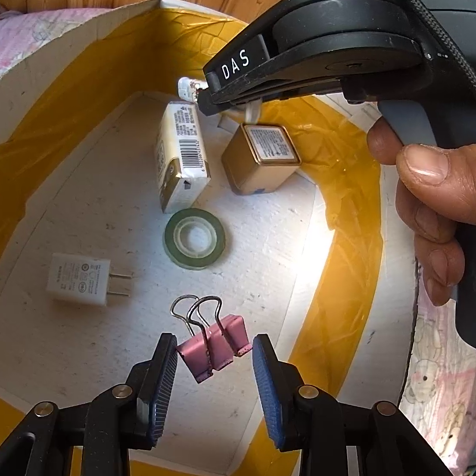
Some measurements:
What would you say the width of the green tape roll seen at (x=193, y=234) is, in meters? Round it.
The green tape roll seen at (x=193, y=234): about 0.05 m.
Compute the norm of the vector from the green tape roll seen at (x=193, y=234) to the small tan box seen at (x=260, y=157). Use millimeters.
Close to 80 mm.
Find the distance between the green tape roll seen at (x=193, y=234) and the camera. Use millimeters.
The green tape roll seen at (x=193, y=234) sits about 204 mm away.
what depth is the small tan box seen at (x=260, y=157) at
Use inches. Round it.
It's roughly 7 in from the lens.
